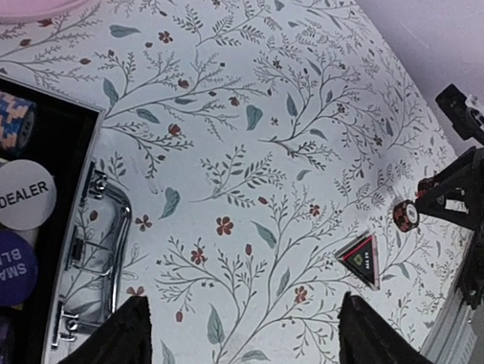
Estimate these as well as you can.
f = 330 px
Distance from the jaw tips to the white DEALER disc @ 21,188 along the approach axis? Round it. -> 8 centimetres
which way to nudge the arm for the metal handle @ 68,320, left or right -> left
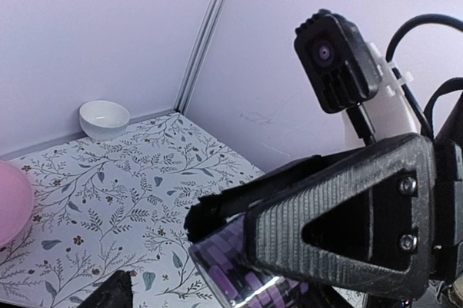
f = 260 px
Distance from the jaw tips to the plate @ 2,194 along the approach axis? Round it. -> 21 centimetres
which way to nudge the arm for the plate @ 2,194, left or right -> left
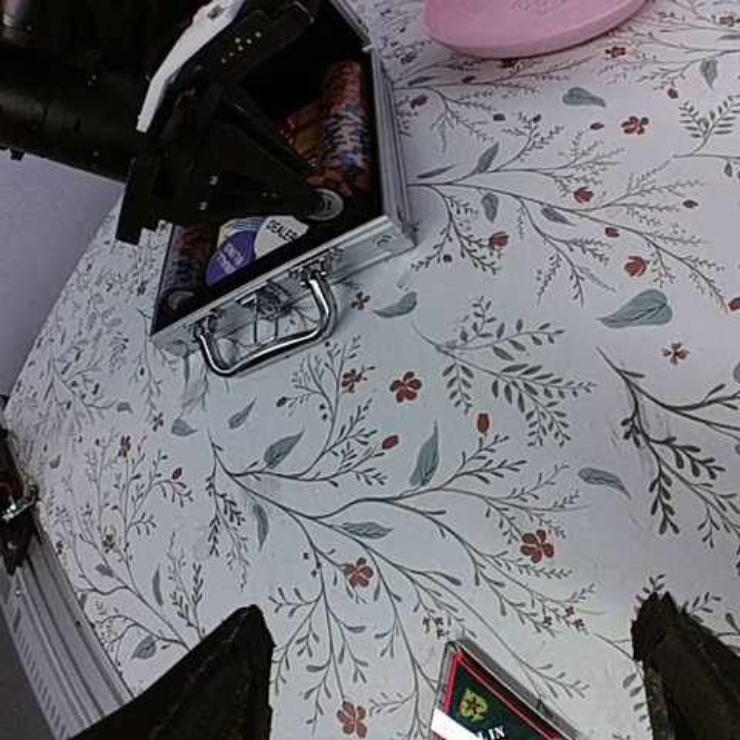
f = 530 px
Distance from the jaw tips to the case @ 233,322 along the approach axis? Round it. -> 25 centimetres
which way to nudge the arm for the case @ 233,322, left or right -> left
